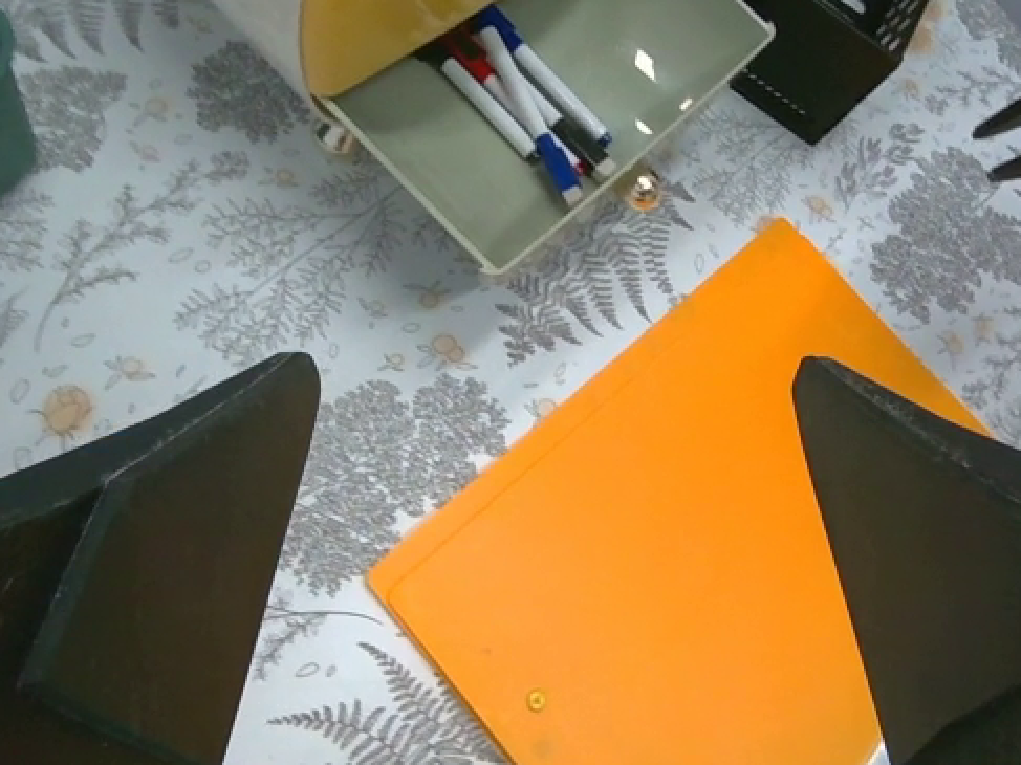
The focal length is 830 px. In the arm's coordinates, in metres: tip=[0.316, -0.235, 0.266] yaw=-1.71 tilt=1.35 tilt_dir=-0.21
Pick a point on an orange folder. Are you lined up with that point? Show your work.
Orange folder: pixel (623, 594)
Going straight down, the gripper lands at: (376, 553)
Error right in the picture ≈ 0.112 m
Error up in the picture ≈ -0.013 m
Picture right, in the arm's axes = (cos(yaw), sin(yaw)) = (cos(-1.71), sin(-1.71)) = (-0.139, -0.990)
Picture up, in the arm's axes = (-sin(yaw), cos(yaw)) = (0.990, -0.139)
Move = error right × picture right + error up × picture up = 0.112 × (-0.139, -0.990) + (-0.013) × (0.990, -0.139) = (-0.028, -0.109) m
Goal = tip + move = (0.316, -0.235) + (-0.028, -0.109) = (0.288, -0.344) m
Distance to move = √((-0.028)² + (-0.109)²) = 0.113 m
Lined up (within 0.02 m)? 0.113 ≥ 0.02, so no
